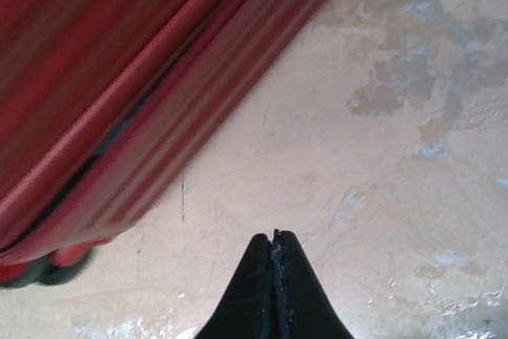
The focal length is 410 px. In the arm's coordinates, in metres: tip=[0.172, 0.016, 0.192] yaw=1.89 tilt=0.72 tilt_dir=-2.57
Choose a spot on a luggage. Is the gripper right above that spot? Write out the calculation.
Luggage: pixel (116, 2)
Where the gripper would land: (336, 219)
Offset right in the image ~ -0.060 m
Offset up in the image ~ 0.081 m
Image right, in the arm's axes = (cos(yaw), sin(yaw)) = (cos(1.89), sin(1.89)) = (-0.314, 0.949)
Image up, in the arm's axes = (-sin(yaw), cos(yaw)) = (-0.949, -0.314)
Move = offset right * image right + offset up * image up = -0.060 * (-0.314, 0.949) + 0.081 * (-0.949, -0.314) = (-0.058, -0.082) m
Target = tip + move = (0.172, 0.016) + (-0.058, -0.082) = (0.114, -0.066) m
Length of the move = sqrt((-0.058)**2 + (-0.082)**2) = 0.100 m
Lined up (within 0.02 m)? 0.100 >= 0.02, so no
